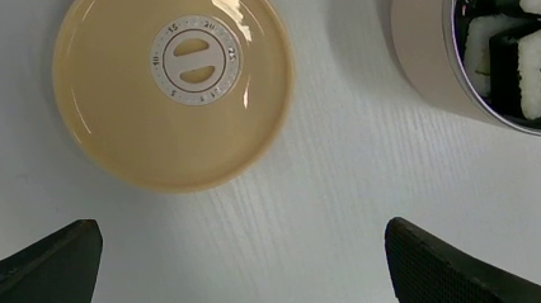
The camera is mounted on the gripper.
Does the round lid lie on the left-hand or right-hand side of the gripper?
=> left
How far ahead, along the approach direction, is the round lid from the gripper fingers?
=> 11.0 centimeters
